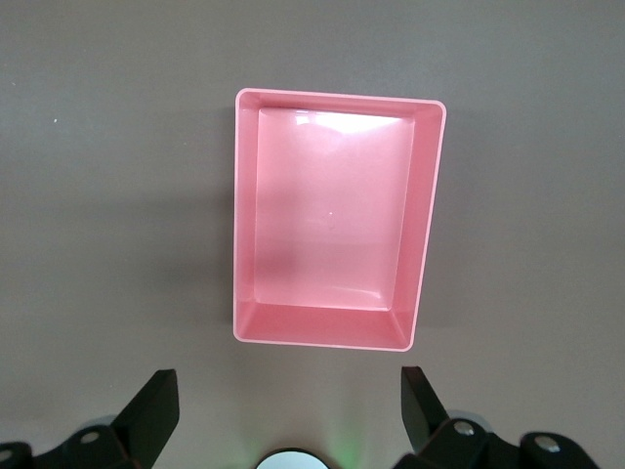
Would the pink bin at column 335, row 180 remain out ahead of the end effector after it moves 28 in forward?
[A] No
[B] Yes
A
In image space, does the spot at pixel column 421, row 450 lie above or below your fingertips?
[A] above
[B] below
B
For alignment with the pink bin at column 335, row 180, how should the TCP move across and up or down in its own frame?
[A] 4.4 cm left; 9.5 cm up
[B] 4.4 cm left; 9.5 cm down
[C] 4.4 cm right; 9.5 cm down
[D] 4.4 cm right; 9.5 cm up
D
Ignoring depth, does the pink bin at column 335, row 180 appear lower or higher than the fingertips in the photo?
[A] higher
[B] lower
A
